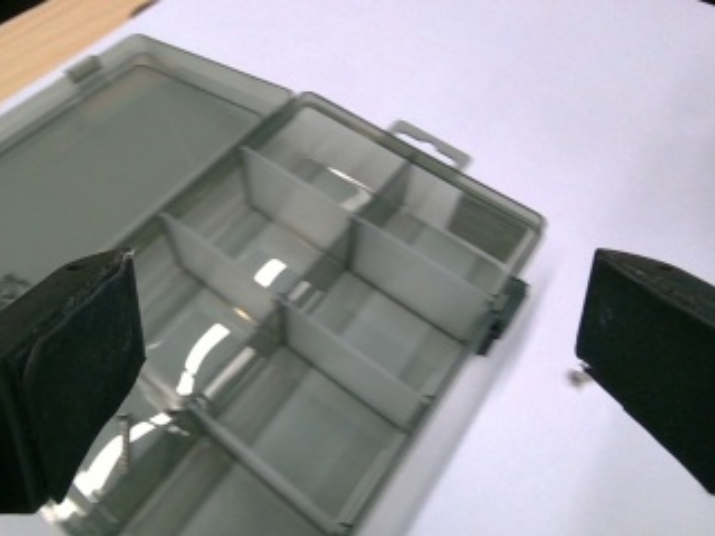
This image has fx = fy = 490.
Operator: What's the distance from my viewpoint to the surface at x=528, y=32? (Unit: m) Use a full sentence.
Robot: The image puts the surface at x=528, y=32 at a depth of 0.354 m.
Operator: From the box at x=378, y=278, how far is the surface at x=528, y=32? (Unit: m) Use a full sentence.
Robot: The Euclidean distance from the box at x=378, y=278 to the surface at x=528, y=32 measures 0.244 m.
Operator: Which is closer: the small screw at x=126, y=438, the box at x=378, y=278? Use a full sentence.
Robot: The small screw at x=126, y=438 and the box at x=378, y=278 differ in depth, and the closer of them is the small screw.
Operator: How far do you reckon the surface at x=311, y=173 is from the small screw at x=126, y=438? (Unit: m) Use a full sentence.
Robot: The distance of the surface at x=311, y=173 from the small screw at x=126, y=438 is about 0.156 m.
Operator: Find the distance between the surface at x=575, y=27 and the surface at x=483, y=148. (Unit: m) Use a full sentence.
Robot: The surface at x=483, y=148 lies at a distance from the surface at x=575, y=27 of about 0.155 m.
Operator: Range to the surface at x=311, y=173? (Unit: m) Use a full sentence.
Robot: In camera coordinates, the surface at x=311, y=173 has a depth of 0.262 m.
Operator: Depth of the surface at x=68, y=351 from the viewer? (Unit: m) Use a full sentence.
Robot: Relative to the camera, the surface at x=68, y=351 sits at a depth of 0.070 m.
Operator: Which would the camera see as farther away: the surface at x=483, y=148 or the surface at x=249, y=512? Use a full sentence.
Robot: Ranking the surface at x=483, y=148 and the surface at x=249, y=512 by depth, the farther comes out as the surface at x=483, y=148.
